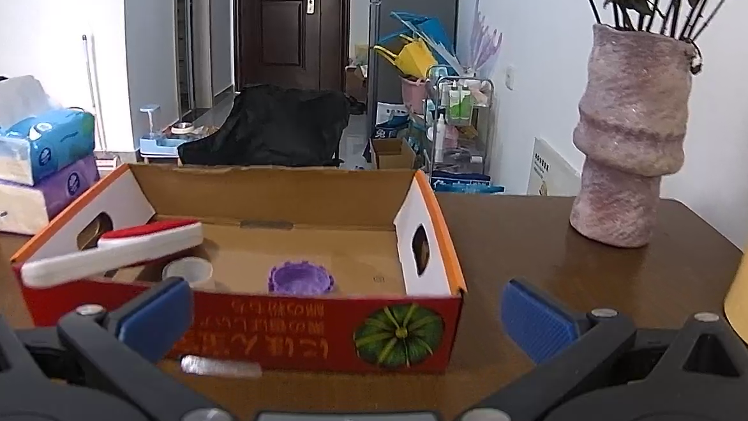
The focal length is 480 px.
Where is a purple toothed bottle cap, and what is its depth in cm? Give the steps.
Pixel: (302, 278)
Edges: (268, 278), (333, 278)
Size in the image = 333 − 268 = 65 px
Real size ≈ 5.4 cm
Distance from the camera = focal length × real size / size in the image = 480 × 5.4 / 65 = 39.9 cm
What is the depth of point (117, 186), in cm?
46.2
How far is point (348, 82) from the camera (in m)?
4.569
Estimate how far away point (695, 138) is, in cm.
65.5
